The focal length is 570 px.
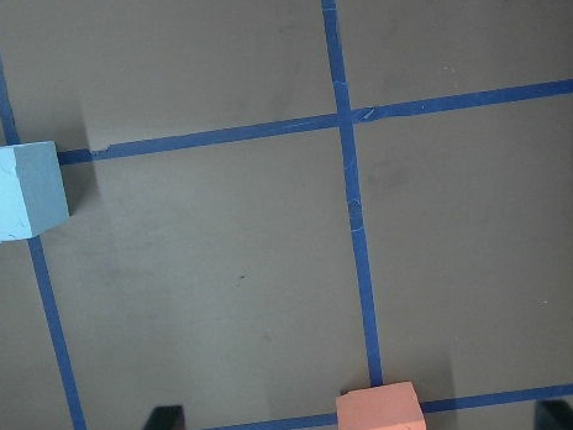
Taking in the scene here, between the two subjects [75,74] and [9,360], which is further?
[9,360]

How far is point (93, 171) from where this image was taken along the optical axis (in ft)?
1.434

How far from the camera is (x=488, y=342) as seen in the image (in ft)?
1.472

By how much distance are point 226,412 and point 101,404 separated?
0.334 feet

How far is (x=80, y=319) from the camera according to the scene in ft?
1.517

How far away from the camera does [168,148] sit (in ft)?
1.410

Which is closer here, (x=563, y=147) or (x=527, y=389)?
(x=563, y=147)

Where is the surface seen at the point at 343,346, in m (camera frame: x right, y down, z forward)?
(0.046, 0.104, 0.456)

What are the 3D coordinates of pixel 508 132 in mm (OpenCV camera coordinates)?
(162, -60, 414)

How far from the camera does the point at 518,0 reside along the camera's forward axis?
0.394m

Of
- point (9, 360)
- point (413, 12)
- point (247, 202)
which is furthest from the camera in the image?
point (9, 360)

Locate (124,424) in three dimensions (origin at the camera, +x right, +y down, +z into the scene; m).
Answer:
(-0.133, 0.172, 0.480)

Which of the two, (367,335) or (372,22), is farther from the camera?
(367,335)

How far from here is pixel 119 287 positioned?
1.493 feet

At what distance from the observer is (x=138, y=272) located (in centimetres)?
45.2

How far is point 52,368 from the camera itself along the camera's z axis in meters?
0.473

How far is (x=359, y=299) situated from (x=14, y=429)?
306mm

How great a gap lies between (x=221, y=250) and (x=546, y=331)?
262 mm

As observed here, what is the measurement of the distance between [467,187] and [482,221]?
0.096 feet

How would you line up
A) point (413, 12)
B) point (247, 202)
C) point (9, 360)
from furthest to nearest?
1. point (9, 360)
2. point (247, 202)
3. point (413, 12)

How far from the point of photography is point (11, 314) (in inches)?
18.30

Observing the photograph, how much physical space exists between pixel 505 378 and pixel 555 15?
27.9cm

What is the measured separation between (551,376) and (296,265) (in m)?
0.223
